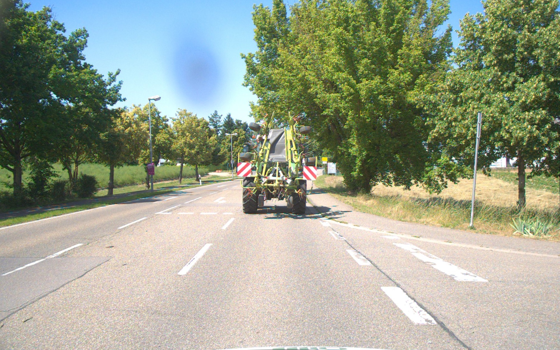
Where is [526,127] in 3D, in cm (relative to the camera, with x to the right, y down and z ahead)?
(817, -144, 1593)

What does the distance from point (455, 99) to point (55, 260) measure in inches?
644

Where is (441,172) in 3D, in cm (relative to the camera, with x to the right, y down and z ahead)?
(827, 2, 2478)

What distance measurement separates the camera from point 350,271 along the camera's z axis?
278 inches

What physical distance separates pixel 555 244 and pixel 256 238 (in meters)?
6.85

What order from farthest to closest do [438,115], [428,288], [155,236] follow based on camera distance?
[438,115] → [155,236] → [428,288]

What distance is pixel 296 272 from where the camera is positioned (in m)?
6.94

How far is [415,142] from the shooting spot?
2569 cm

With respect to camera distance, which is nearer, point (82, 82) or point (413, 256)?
point (413, 256)

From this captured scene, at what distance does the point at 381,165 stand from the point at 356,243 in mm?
16410

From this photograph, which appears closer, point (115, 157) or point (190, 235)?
point (190, 235)

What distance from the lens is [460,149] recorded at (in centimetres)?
2133

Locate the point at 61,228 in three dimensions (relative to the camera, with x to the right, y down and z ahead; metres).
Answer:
(-5.79, 1.40, 12.20)

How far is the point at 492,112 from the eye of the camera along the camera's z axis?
53.5 ft

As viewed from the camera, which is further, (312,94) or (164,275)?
(312,94)

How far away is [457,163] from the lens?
79.3 ft

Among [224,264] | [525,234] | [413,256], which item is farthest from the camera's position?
[525,234]

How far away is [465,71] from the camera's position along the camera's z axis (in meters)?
19.9

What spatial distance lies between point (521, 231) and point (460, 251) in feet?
12.5

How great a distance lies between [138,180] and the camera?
61.3 meters

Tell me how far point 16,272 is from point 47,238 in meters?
3.75

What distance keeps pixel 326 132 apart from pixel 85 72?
1499 cm

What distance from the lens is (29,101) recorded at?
20.5 meters
